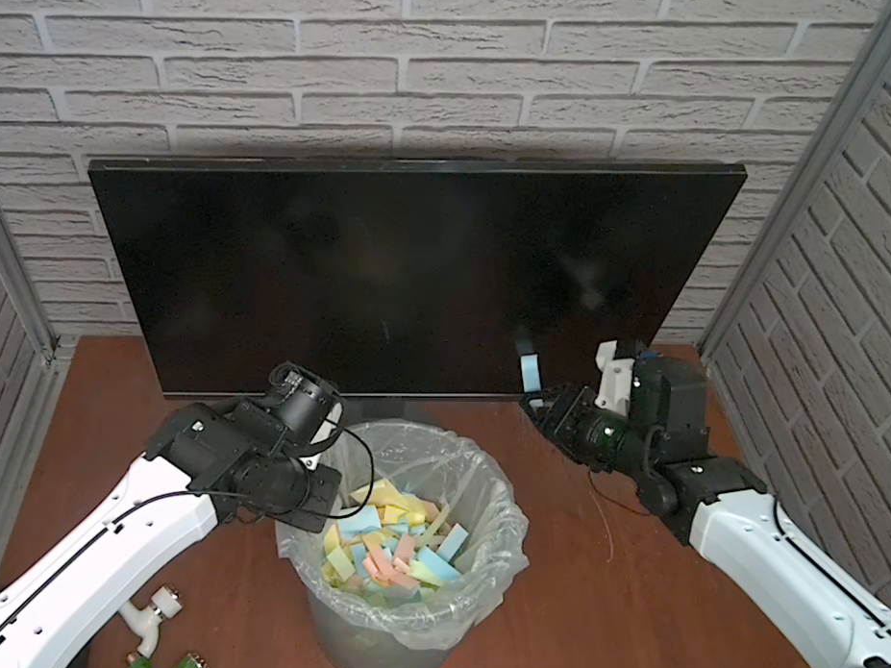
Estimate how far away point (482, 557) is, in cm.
68.9
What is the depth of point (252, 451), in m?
0.509
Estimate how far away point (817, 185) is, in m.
0.984
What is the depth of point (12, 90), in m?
0.920
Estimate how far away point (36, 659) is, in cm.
42.2
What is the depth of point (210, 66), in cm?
89.3
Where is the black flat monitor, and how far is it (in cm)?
(406, 278), 97.7 cm
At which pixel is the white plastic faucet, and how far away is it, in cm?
(142, 622), 89.6 cm
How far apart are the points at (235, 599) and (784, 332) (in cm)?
91.2
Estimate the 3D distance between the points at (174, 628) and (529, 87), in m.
0.843
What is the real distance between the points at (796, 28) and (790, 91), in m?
0.083
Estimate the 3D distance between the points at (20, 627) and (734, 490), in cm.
55.9
